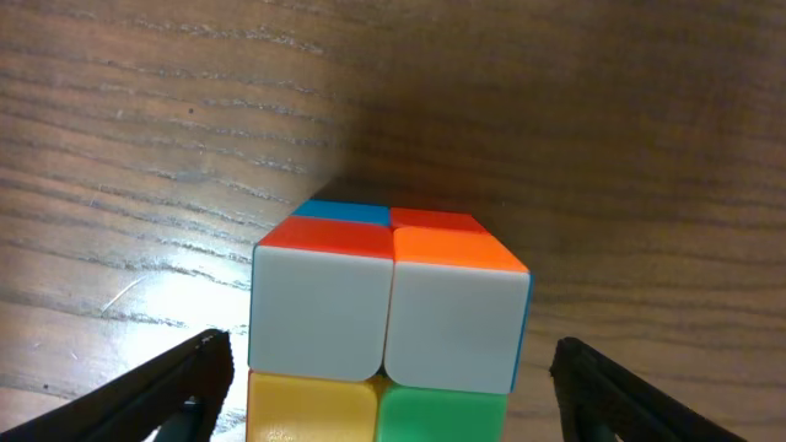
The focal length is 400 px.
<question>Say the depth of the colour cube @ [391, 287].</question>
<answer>71 millimeters</answer>
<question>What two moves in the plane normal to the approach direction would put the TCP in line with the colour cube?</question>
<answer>1 millimeter to the right; 31 millimeters up</answer>
